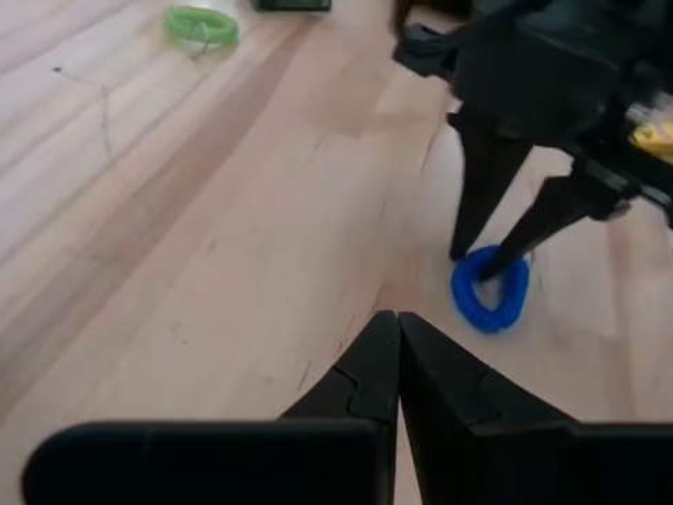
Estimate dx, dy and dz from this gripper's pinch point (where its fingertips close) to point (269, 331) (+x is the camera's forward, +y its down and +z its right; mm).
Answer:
(97, 16, -45)

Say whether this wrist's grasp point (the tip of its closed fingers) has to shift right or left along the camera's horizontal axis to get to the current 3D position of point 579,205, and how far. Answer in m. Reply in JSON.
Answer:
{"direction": "right", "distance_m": 0.091}

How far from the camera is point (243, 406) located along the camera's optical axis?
0.184 metres

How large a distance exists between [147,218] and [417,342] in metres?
0.188

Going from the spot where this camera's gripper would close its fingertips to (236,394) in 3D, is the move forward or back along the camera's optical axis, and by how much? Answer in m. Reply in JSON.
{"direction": "forward", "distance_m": 0.077}

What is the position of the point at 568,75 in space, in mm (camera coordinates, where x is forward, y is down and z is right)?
(138, -55, 72)

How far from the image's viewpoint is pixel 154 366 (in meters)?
0.187

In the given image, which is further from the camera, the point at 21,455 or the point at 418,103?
the point at 418,103

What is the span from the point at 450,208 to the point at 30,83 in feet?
0.874

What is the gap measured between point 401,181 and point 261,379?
156 mm

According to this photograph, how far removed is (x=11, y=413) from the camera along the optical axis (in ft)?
0.548

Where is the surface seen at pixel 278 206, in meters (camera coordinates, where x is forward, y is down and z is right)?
(0.255, -0.025, -0.032)

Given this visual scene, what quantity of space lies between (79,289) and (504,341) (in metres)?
0.201

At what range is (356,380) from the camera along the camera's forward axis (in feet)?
0.230

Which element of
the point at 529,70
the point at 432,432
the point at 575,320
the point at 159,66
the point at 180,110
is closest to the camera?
the point at 432,432

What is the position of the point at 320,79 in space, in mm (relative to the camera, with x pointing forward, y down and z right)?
(345, -131, -12)

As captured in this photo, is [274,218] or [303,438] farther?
[274,218]

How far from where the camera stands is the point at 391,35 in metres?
0.414

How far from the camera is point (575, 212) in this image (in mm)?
194

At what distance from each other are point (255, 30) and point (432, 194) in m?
0.208

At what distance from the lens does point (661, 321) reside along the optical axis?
10.02 inches

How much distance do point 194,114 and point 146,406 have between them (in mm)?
186

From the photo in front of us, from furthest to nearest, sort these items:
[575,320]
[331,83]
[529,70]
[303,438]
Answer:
[331,83] > [575,320] > [529,70] > [303,438]

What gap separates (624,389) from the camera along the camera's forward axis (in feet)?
0.724

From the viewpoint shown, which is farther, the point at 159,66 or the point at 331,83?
the point at 331,83

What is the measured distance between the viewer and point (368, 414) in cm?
6.1

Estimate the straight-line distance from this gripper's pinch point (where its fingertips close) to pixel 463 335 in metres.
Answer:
0.127
